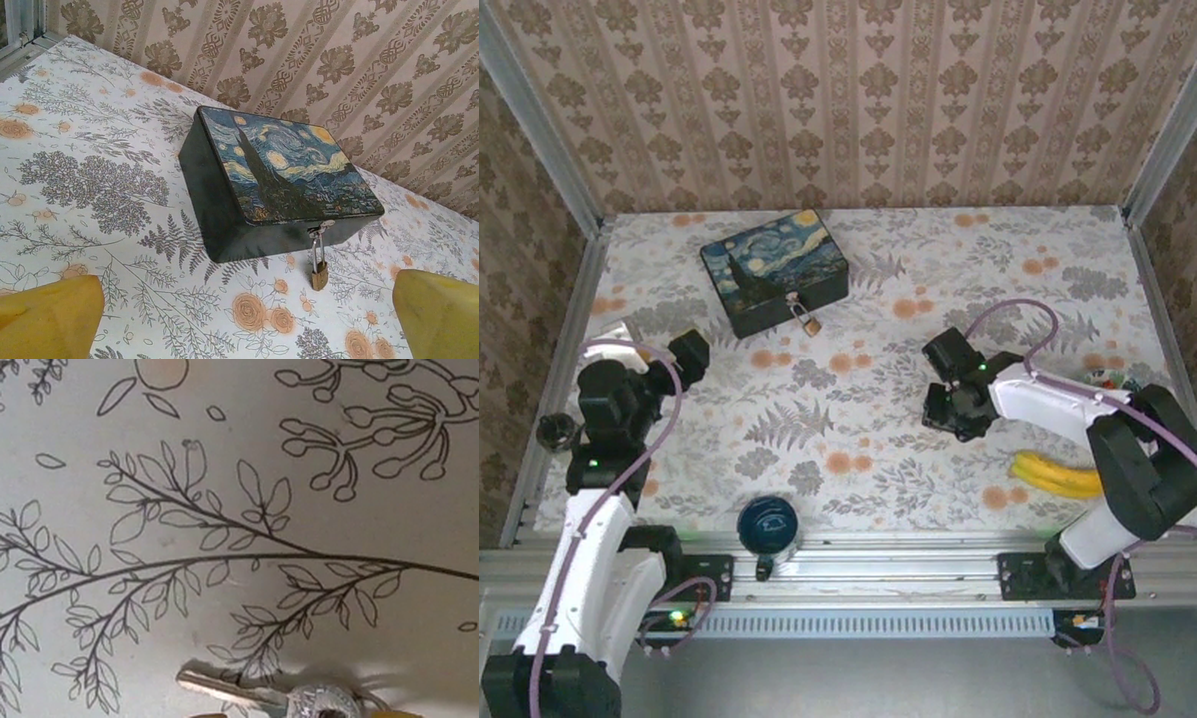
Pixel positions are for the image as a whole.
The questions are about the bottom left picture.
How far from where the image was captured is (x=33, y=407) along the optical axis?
10.5cm

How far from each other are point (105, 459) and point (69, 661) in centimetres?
4.3

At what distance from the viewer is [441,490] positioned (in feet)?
0.29

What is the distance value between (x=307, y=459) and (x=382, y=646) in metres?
0.03

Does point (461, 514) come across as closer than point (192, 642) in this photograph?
Yes

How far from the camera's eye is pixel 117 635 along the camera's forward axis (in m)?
0.12

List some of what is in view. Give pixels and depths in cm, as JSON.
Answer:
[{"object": "key", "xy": [258, 691], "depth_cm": 11.0}]

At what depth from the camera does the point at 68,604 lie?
11.7cm

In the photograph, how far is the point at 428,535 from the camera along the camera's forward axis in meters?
0.09

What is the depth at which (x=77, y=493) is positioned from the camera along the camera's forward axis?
0.11m

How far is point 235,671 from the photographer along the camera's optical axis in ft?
0.36

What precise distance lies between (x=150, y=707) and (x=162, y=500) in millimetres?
42

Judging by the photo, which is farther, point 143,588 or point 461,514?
point 143,588

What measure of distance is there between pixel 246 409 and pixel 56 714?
7.6 centimetres

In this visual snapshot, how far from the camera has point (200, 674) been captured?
11.3 centimetres

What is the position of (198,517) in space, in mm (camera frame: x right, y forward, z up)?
(-7, 103, 4)

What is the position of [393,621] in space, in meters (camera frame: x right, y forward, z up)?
(0.026, 0.098, -0.014)
